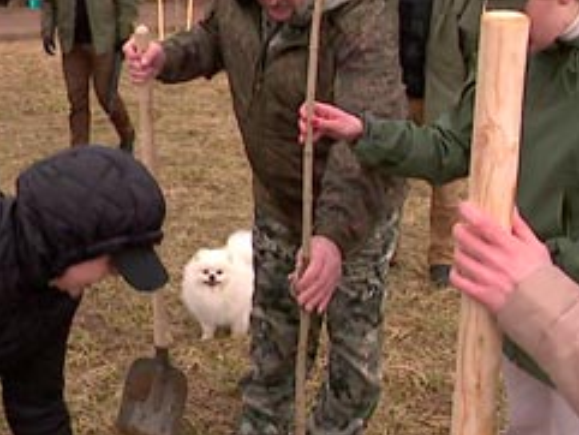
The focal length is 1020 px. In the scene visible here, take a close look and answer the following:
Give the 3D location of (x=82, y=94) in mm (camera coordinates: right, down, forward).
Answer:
(-1697, -1008, 8325)

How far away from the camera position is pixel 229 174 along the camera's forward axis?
8.45 m

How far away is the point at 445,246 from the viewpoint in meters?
6.04

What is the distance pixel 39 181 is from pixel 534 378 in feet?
4.63

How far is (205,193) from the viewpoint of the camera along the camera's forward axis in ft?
25.7

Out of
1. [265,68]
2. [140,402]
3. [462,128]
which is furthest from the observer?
[140,402]

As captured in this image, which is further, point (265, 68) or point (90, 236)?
point (265, 68)

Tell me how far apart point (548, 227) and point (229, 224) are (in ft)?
15.6

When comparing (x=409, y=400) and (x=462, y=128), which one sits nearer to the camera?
(x=462, y=128)

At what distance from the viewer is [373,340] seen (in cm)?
341

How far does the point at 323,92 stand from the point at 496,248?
1.71 meters

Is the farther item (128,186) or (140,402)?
(140,402)

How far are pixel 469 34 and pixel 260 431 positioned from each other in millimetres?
2934

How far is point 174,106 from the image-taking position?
38.1ft

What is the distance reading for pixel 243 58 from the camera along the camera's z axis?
130 inches

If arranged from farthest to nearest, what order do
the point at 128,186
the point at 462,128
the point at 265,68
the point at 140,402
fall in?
the point at 140,402 → the point at 265,68 → the point at 462,128 → the point at 128,186

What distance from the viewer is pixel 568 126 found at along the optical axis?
2344 millimetres

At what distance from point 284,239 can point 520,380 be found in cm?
105

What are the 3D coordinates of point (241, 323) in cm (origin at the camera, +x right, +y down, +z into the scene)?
(-24, 53, 508)

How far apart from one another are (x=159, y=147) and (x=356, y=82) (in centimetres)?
648

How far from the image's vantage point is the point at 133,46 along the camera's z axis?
3.48 meters

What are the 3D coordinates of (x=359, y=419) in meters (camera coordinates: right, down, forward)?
(0.24, 0.70, 3.53)

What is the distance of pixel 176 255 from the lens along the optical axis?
6.34 metres
